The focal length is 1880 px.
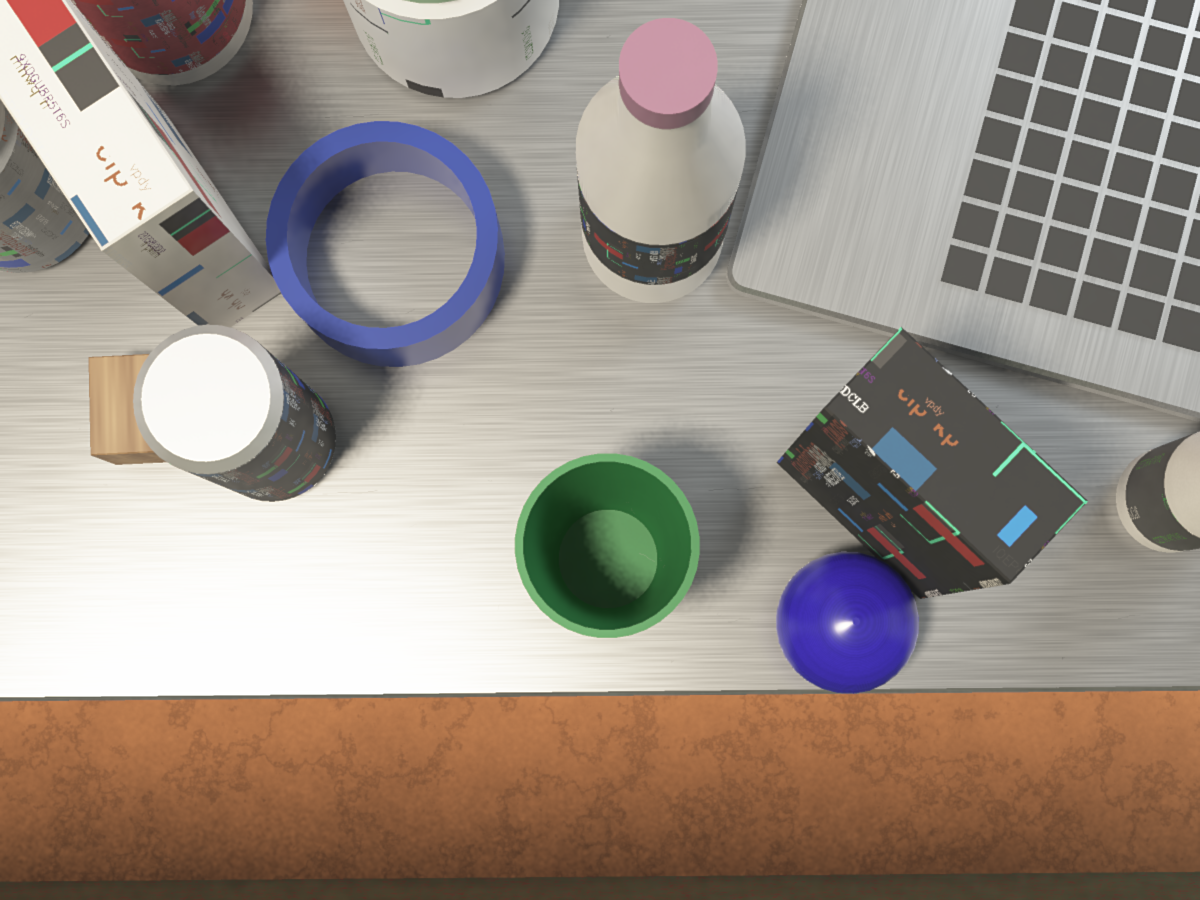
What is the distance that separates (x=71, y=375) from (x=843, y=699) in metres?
0.962

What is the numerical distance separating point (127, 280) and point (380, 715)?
0.874 meters

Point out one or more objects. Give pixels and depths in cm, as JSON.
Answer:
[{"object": "bottle", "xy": [659, 165], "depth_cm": 62.3}]

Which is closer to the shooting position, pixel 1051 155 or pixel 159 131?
pixel 159 131

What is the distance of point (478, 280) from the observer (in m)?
0.749

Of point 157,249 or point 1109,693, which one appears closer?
point 157,249

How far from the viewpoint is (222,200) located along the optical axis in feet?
2.573

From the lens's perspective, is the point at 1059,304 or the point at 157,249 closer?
the point at 157,249

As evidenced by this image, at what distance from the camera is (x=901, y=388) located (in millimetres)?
609

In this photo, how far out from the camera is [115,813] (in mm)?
1612

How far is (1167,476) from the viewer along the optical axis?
713mm

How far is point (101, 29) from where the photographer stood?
741 mm

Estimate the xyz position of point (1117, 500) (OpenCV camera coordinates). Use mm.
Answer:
(216, 21, 783)

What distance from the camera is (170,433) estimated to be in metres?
0.656

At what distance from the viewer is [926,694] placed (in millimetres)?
1617

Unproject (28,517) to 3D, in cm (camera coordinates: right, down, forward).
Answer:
(-24.0, 2.8, 78.8)

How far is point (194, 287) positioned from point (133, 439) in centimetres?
7.5

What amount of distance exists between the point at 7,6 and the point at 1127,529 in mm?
481
